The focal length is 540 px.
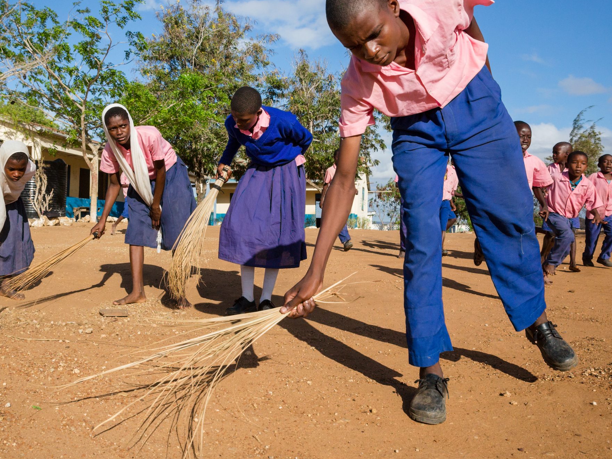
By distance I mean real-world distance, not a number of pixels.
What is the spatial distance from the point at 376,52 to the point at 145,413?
1.68 m

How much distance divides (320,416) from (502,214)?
1.13m

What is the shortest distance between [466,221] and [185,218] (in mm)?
26758

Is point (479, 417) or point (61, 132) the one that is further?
point (61, 132)

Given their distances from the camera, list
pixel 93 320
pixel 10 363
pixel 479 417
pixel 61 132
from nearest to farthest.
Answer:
1. pixel 479 417
2. pixel 10 363
3. pixel 93 320
4. pixel 61 132

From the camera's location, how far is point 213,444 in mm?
1986

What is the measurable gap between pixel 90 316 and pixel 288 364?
1.75 m

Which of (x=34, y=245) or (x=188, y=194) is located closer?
(x=188, y=194)

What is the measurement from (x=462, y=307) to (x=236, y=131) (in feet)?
7.27

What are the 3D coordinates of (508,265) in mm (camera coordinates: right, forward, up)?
(869, 2416, -155)

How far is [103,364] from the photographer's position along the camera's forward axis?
2722mm

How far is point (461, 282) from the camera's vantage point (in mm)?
5796

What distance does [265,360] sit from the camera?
290 centimetres

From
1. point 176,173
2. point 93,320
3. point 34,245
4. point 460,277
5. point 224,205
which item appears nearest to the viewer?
point 93,320

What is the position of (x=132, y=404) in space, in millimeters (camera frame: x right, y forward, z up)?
(-716, 2205, -718)

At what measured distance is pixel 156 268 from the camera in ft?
20.2

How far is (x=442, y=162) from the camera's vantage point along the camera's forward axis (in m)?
2.37

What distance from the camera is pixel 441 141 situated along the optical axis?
229 centimetres

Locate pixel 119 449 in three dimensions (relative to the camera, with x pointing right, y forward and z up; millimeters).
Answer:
(-663, 1902, -779)

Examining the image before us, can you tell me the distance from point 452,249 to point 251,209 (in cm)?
655

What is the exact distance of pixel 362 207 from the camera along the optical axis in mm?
35207

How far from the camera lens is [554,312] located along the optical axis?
4026 millimetres
